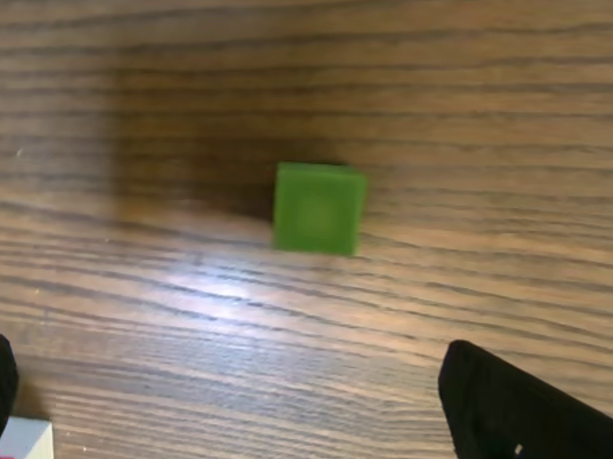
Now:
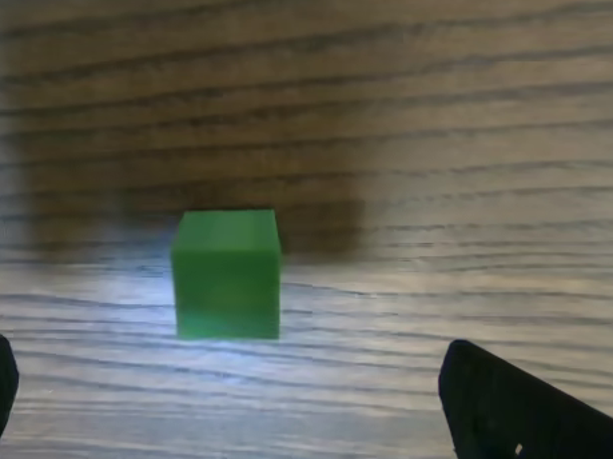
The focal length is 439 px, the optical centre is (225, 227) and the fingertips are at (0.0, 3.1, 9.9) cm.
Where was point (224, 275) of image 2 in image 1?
[316, 199]
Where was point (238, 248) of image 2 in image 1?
[332, 177]
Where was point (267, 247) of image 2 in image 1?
[356, 177]
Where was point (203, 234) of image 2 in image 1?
[299, 171]
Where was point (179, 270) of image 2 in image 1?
[282, 191]
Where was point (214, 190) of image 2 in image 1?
[304, 146]
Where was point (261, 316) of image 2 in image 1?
[341, 238]
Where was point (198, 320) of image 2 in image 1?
[290, 237]
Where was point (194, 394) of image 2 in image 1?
[260, 327]
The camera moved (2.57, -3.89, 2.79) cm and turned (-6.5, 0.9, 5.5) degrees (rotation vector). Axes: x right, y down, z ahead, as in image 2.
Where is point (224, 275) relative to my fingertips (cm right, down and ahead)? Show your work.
Same point in image 1: (316, 199)
Lens distortion: small
With the camera's turn undone = (316, 199) rotated by (6.5, -0.9, -5.5) degrees = (305, 140)
Shift in y = 140 - 275 = -135 px
Pixels from centre = 140 - 227 = -87 px
Depth = (focal length * move down - pixels from centre * move ahead) / shift = (439 * (-3.89) - (-87) * 2.79) / (-135) = (-1707.71 - (-242.73)) / (-135) = -1464.98 / (-135) = 10.9 cm
Right of the camera = (x - centre x) * depth / focal length = (224 - 225) * 10.9 / 439 = 0.0 cm
Down from the camera = (y - centre y) * depth / focal length = (275 - 227) * 10.9 / 439 = 1.2 cm
Offset = (right, down, depth) - fingertips = (0.0, 1.2, 10.9) - (0.0, 3.1, 9.9) = (0.0, -1.9, 1.0) cm
Between the fingers? no
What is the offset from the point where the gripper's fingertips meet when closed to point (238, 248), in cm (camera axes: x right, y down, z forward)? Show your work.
Same point in image 1: (332, 177)
Lens distortion: small
With the camera's turn undone = (332, 177) rotated by (6.5, -0.9, -5.5) degrees = (319, 116)
Shift in y = 116 - 248 = -132 px
Pixels from centre = 116 - 227 = -111 px
Depth = (focal length * move down - pixels from centre * move ahead) / shift = (439 * (-3.89) - (-111) * 2.79) / (-132) = (-1707.71 - (-309.69)) / (-132) = -1398.02 / (-132) = 10.6 cm
Right of the camera = (x - centre x) * depth / focal length = (238 - 225) * 10.6 / 439 = 0.3 cm
Down from the camera = (y - centre y) * depth / focal length = (248 - 227) * 10.6 / 439 = 0.5 cm
Offset = (right, down, depth) - fingertips = (0.3, 0.5, 10.6) - (0.0, 3.1, 9.9) = (0.3, -2.6, 0.7) cm
Between the fingers? no
